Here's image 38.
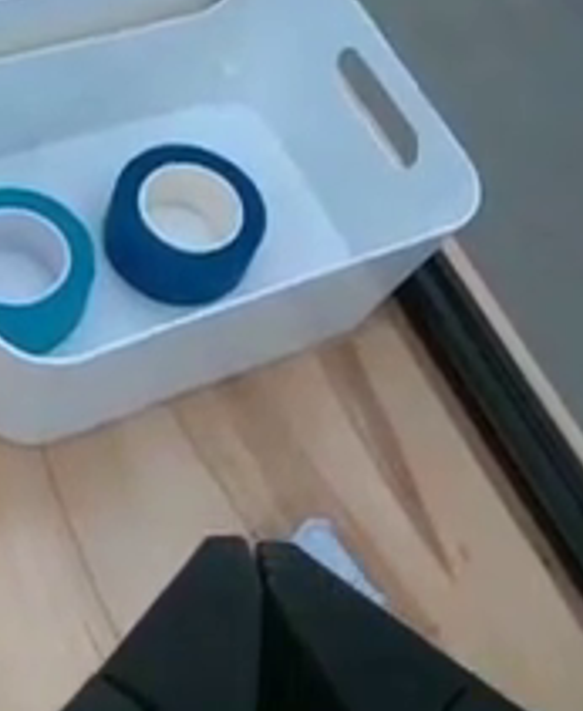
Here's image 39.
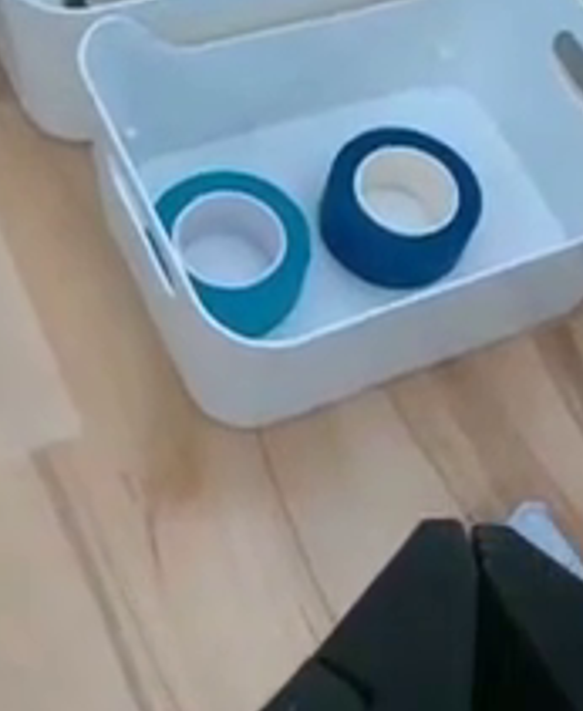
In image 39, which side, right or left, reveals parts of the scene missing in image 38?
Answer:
Left
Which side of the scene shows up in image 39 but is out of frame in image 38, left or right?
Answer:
Left
